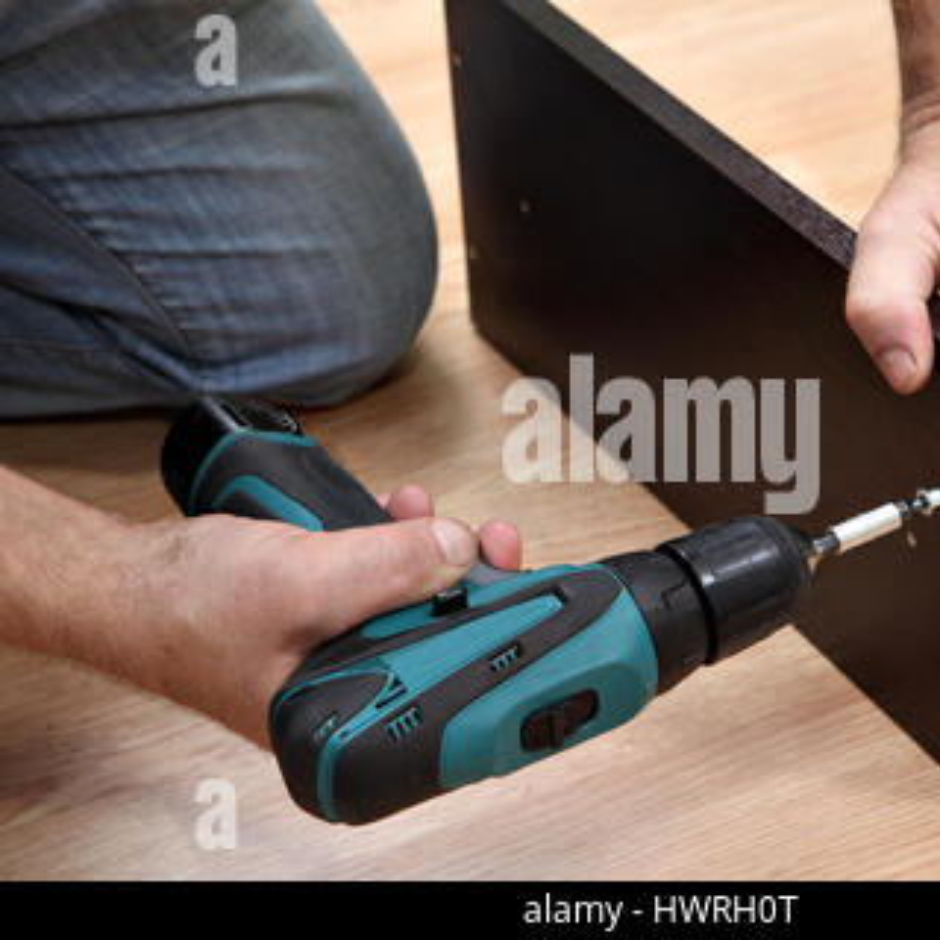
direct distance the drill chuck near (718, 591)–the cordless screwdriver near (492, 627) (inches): 2.9
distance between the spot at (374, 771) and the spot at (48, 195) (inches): 16.7
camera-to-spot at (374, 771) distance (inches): 38.2
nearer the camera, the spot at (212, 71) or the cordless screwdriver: cordless screwdriver
